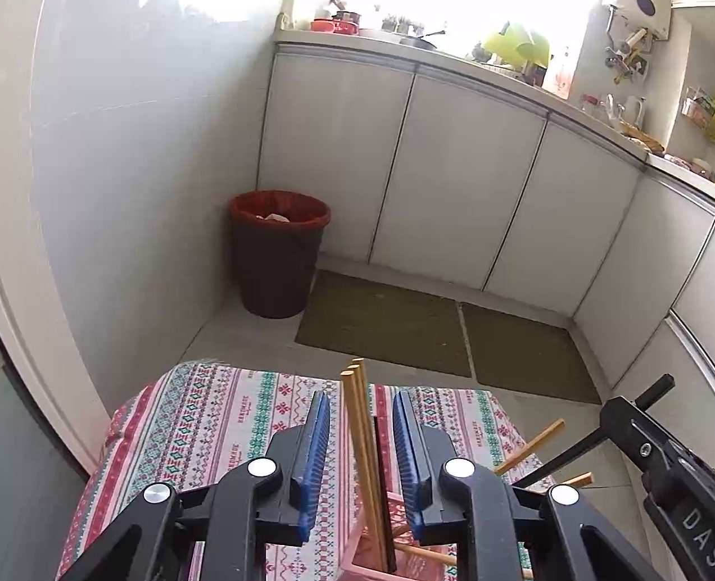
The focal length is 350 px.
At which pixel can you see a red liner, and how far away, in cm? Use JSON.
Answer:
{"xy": [298, 205], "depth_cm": 97.2}

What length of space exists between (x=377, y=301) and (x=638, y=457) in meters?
1.028

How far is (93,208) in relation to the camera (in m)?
0.370

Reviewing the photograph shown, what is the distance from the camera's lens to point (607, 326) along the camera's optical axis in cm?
92.2

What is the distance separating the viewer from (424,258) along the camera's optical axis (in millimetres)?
1111

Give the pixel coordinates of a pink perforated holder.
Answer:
[392, 568]

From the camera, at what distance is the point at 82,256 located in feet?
1.212

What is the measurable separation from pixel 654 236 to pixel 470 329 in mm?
694

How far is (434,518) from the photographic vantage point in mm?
63

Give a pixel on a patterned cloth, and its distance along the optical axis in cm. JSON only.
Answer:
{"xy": [217, 429], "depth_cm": 36.4}

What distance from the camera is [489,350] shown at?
1.020m

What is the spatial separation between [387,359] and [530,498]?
0.848m

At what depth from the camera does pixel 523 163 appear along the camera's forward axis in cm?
89.2

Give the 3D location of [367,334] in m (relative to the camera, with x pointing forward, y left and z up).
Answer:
(0.972, -0.029, -0.124)

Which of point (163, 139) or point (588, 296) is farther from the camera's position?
point (588, 296)

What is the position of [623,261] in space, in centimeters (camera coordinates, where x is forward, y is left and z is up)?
(89.2, -87.1, 11.7)

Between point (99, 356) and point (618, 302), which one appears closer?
point (99, 356)

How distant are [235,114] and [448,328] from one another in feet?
2.862

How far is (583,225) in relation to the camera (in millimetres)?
955

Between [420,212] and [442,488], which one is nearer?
[442,488]
